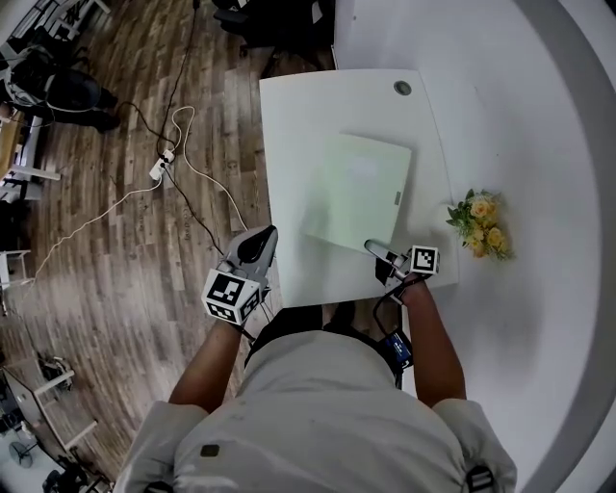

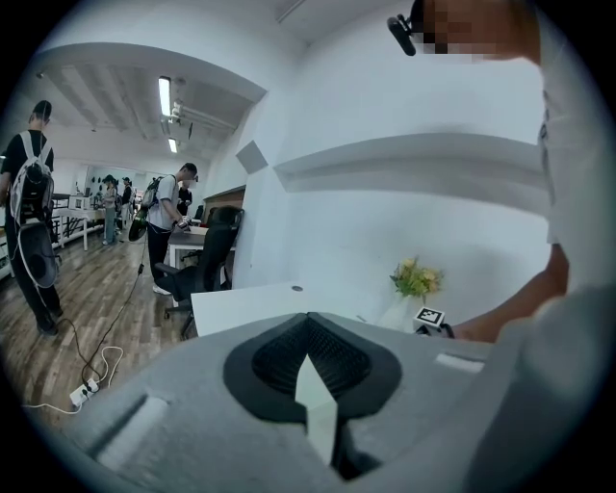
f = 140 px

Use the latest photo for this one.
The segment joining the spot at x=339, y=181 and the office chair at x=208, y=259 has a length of 100 cm.
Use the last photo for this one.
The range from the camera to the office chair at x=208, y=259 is 91 cm.
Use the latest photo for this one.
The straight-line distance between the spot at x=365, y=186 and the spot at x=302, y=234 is 46 cm.
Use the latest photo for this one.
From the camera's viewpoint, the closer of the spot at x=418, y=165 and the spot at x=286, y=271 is the spot at x=418, y=165.
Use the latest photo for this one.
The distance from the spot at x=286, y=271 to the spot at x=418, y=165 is 96 cm.
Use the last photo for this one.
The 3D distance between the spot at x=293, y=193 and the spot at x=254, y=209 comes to 31 cm.
